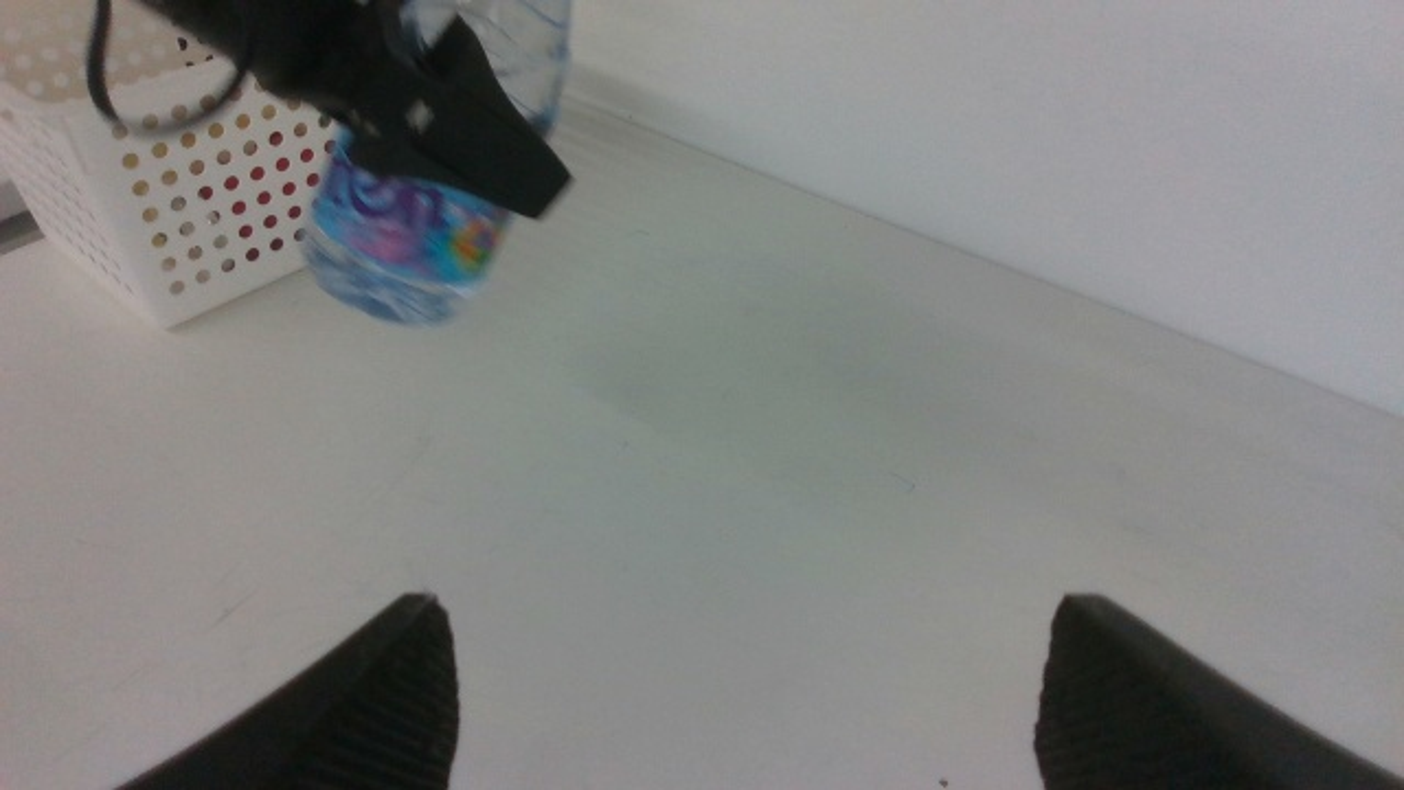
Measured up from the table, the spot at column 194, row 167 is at 9.9 cm.
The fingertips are 26.3 cm off the table.
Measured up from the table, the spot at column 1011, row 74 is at 12.1 cm.
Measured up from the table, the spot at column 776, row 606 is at 0.0 cm.
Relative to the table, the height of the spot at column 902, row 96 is 8.7 cm.
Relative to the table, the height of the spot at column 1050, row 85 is 12.1 cm.
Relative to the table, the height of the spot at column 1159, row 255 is 4.1 cm.
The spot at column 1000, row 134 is 8.2 cm above the table.
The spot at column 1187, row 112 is 12.7 cm above the table.
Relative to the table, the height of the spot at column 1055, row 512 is 0.0 cm.
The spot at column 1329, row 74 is 16.7 cm above the table.
